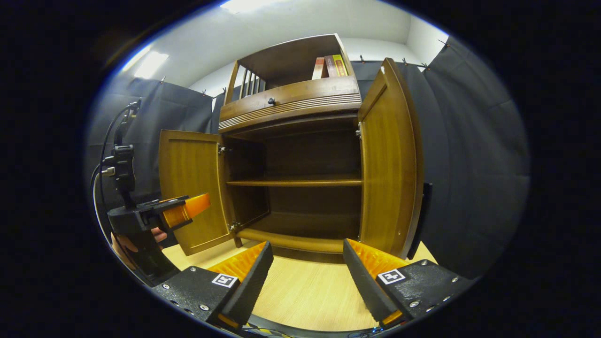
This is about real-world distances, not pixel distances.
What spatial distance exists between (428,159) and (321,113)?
0.56 m

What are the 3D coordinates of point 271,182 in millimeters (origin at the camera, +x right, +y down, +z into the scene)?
(-102, 37, 500)

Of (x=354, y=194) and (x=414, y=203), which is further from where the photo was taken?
(x=354, y=194)

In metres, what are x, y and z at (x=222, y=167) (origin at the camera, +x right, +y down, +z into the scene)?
(-0.326, -0.023, 0.561)

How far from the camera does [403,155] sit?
14.2 centimetres

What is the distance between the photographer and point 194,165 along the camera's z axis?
1.438ft

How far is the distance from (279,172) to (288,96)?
1.617 ft

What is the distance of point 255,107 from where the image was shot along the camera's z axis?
0.47m

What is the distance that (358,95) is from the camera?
357 mm

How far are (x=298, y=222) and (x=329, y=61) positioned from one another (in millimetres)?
894

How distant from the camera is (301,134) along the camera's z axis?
77.1 centimetres

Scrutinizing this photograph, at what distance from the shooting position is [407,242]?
0.12 metres

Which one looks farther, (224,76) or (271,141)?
(224,76)

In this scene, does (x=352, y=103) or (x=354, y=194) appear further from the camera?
(x=354, y=194)

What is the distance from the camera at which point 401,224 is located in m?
0.14

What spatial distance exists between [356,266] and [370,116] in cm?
29.0

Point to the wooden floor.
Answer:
(305, 295)

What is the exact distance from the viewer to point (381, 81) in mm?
149
